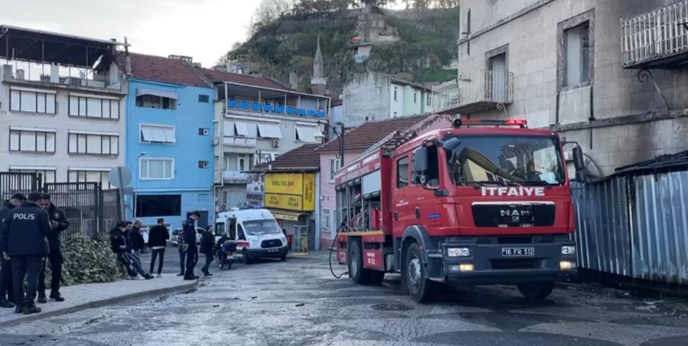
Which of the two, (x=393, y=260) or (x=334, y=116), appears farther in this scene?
(x=334, y=116)

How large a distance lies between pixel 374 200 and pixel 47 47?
136ft

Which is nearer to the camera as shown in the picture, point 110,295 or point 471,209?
point 471,209

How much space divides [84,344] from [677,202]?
9107mm

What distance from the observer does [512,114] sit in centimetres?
1997

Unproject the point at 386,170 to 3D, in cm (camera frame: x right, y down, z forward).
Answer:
(82, -5, 1364)

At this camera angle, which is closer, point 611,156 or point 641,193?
point 641,193

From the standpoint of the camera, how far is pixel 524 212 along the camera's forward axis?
35.3 feet

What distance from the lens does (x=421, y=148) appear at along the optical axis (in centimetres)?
1127

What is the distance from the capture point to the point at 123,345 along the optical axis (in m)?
8.69

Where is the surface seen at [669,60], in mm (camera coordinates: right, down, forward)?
(6166, -2133, 13383)

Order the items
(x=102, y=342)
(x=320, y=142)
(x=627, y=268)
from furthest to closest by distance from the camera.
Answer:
(x=320, y=142) > (x=627, y=268) > (x=102, y=342)

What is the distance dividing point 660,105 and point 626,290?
12.8 ft

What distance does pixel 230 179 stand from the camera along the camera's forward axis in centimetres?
5559

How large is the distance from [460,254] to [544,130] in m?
2.60

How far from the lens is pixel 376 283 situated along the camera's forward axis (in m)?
16.0

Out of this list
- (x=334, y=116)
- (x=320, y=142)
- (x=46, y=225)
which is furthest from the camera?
(x=334, y=116)

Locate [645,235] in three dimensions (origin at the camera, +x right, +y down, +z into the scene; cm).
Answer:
(520, 108, 1216)

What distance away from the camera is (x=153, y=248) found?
1994 cm

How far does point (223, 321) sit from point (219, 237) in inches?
857

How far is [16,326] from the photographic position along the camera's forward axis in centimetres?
988

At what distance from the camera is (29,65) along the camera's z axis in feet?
155

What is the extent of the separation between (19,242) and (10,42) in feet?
138
